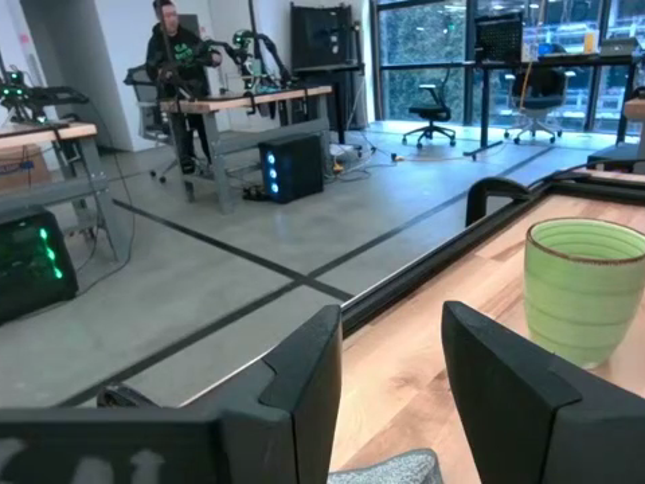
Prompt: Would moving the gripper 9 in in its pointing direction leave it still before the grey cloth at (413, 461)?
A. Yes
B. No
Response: B.

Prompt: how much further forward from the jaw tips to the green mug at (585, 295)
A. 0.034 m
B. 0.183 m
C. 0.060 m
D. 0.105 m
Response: B.

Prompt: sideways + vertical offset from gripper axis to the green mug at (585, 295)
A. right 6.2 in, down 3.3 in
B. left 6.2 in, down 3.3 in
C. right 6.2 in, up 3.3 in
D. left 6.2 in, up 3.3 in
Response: A.

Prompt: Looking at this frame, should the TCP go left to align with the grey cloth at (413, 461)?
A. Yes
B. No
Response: B.

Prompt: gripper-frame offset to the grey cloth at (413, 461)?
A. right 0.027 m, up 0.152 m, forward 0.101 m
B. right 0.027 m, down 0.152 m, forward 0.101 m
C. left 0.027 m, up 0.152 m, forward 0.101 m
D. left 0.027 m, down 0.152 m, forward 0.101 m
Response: B.

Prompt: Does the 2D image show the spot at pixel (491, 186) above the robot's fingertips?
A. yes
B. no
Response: A.

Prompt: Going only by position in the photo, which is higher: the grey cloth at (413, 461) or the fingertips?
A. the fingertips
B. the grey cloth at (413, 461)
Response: A.

